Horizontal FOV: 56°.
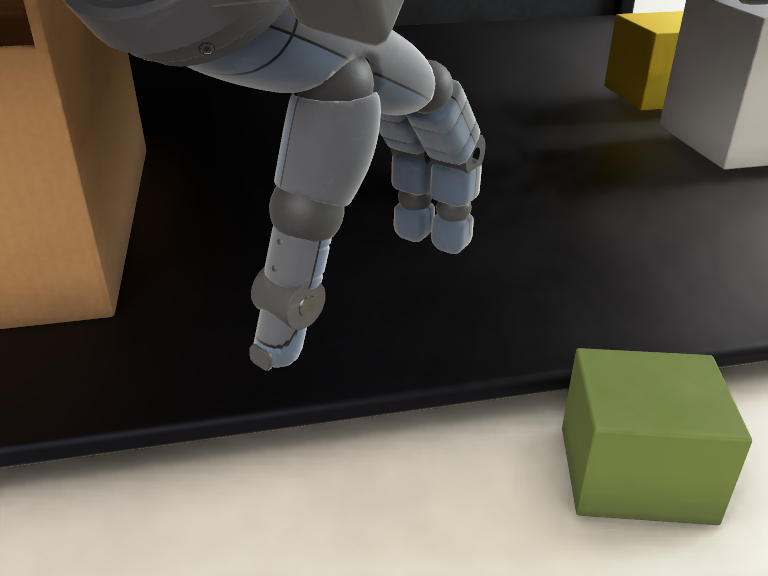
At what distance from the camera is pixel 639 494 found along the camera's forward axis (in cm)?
44.6

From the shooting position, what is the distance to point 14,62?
0.468m

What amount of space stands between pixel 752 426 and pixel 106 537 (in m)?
0.453

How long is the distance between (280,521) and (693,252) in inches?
17.61

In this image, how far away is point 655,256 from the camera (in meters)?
0.662

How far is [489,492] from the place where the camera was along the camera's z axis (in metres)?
0.478

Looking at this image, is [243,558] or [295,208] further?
[243,558]

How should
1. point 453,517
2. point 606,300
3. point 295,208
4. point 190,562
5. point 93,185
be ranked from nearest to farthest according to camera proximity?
point 295,208 → point 190,562 → point 453,517 → point 93,185 → point 606,300

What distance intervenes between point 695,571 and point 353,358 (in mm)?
261

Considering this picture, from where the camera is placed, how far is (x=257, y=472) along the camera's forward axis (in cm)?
49.3

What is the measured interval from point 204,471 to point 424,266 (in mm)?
264

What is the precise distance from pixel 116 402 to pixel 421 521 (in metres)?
0.222

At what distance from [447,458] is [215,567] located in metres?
0.169

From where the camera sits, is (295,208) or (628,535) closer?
(295,208)

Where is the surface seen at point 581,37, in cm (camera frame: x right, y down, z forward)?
(36.3, -46.0, 132.9)

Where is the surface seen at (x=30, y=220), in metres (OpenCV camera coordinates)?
(-0.257, -0.049, 0.526)

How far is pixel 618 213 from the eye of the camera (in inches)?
28.92

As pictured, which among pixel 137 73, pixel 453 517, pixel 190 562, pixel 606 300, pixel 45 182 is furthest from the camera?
pixel 137 73

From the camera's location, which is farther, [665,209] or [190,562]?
[665,209]

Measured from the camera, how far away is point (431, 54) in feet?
4.046

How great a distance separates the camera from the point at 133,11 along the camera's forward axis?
0.165m

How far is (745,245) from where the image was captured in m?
0.679

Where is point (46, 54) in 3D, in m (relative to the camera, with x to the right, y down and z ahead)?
(-0.219, -0.151, 0.469)
